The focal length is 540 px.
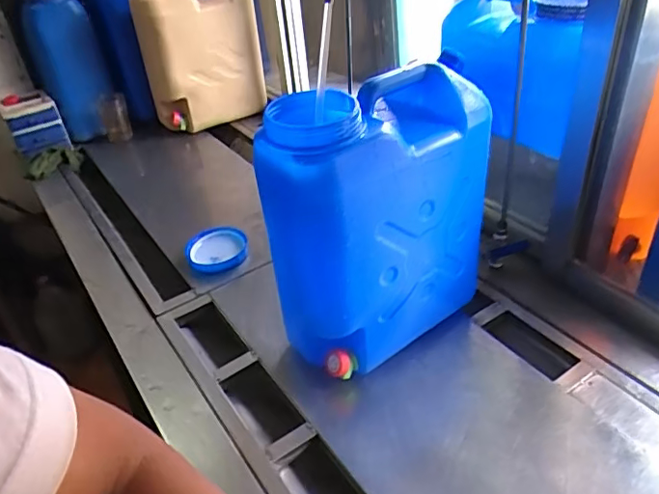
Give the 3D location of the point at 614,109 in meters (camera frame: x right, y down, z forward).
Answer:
(0.409, -0.198, 0.776)

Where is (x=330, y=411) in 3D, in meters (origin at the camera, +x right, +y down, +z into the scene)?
(0.001, 0.240, 0.789)

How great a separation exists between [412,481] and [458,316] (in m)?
0.308

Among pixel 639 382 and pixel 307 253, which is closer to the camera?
pixel 307 253

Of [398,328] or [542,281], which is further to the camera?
[542,281]

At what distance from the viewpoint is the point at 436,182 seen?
2.276 ft

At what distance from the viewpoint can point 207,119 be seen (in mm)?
1620

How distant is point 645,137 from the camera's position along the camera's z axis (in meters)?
0.838

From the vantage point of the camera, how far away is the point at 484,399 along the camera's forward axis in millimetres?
781

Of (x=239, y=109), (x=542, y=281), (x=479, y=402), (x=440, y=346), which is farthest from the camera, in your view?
(x=239, y=109)

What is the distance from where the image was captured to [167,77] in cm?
149.1

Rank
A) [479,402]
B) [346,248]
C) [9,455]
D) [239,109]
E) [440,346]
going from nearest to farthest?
[9,455]
[346,248]
[479,402]
[440,346]
[239,109]

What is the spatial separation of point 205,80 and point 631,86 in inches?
41.95

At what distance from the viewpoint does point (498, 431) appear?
73.3 centimetres

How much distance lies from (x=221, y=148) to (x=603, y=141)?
93.9 centimetres

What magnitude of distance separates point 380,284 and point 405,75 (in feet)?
0.900

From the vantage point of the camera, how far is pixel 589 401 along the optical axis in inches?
30.21

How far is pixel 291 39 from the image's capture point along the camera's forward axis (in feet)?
4.933

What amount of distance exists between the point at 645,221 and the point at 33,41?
147.4 centimetres

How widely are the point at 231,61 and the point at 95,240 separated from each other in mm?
649

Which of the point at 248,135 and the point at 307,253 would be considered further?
the point at 248,135

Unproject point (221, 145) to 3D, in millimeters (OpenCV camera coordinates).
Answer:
(-289, -272, 1445)

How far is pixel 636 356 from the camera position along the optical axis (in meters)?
0.838
